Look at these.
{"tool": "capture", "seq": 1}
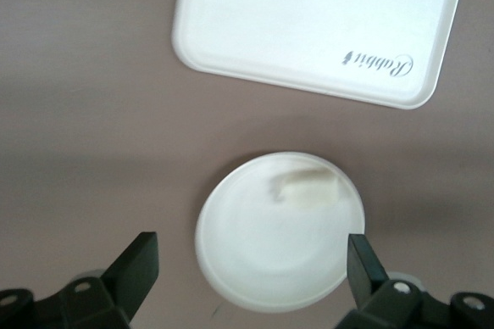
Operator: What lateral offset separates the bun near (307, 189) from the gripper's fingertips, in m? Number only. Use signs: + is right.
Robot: +0.052
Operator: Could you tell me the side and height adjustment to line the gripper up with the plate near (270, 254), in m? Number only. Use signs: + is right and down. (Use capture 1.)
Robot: [+0.007, +0.115]
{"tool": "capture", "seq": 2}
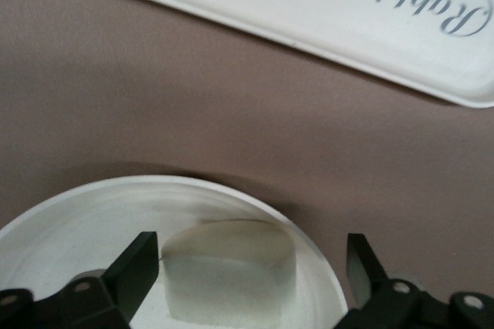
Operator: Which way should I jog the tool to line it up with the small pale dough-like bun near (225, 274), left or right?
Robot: left
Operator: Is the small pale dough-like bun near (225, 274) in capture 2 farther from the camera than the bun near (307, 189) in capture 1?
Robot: No
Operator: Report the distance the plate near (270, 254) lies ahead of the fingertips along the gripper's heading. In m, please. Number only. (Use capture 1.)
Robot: 0.236
